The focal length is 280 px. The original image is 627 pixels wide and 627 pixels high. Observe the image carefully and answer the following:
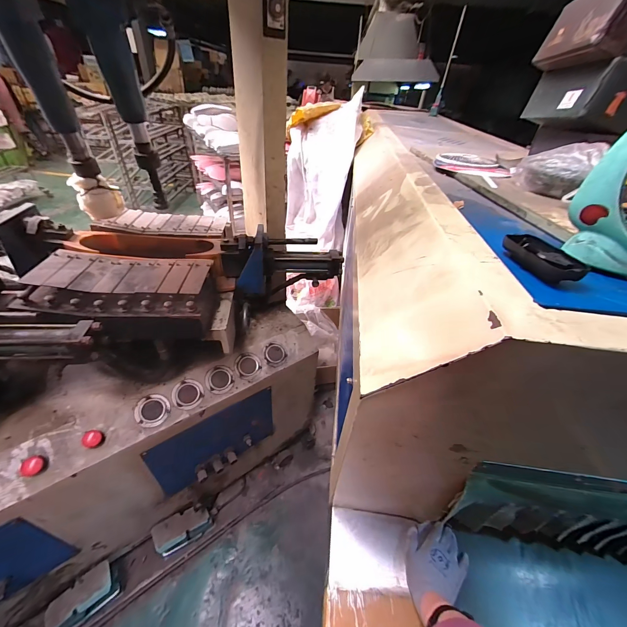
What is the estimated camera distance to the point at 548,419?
79.6 centimetres

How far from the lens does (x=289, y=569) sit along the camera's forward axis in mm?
1129

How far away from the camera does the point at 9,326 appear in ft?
1.947

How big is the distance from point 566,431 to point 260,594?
1196 mm

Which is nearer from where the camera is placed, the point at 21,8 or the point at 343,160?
the point at 21,8

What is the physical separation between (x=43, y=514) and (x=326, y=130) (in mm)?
2163

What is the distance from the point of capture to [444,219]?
539mm

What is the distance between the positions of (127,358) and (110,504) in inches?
18.27

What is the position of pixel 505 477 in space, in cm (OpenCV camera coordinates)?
(31.0, 26.5, 45.8)

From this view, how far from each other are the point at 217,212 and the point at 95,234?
184.7 centimetres

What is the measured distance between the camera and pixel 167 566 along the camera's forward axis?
3.571 ft

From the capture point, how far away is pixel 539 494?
1.607ft

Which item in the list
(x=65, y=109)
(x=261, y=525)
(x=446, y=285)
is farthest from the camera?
(x=261, y=525)

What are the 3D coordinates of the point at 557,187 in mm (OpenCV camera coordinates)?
(567, -293, 659)

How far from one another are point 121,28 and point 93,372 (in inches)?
34.38

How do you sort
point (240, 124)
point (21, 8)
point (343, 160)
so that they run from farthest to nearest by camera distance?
1. point (343, 160)
2. point (240, 124)
3. point (21, 8)

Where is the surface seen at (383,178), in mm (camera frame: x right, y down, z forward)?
(242, -471, 985)

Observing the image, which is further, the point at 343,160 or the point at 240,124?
the point at 343,160

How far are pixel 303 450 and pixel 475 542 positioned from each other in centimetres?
101.0

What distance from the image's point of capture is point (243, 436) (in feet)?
3.592

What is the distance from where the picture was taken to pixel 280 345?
1038 millimetres

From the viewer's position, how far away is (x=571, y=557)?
0.642 meters

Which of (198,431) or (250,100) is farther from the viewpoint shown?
(198,431)
